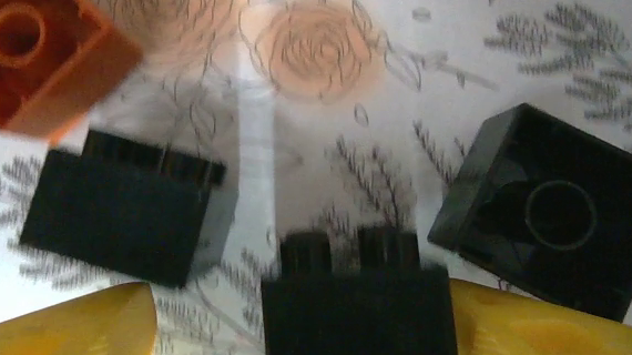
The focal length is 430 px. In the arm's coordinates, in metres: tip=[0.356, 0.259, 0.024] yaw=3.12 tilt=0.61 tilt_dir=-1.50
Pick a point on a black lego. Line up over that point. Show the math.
Black lego: pixel (360, 328)
Where the gripper would land: (291, 302)
Gap right in the image ≈ 0.012 m
Gap up in the image ≈ 0.000 m
Image right, in the arm's axes = (cos(yaw), sin(yaw)) = (cos(3.12), sin(3.12)) = (-1.000, 0.022)
Image up, in the arm's axes = (-sin(yaw), cos(yaw)) = (-0.022, -1.000)
Move = gap right × image right + gap up × image up = 0.012 × (-1.000, 0.022) + 0.000 × (-0.022, -1.000) = (-0.012, 0.000) m
New position = tip + move = (0.356, 0.259) + (-0.012, 0.000) = (0.344, 0.259) m
Length of the move = √((-0.012)² + 0.000²) = 0.012 m
Lined up already (within 0.02 m)? 0.012 < 0.02, so yes
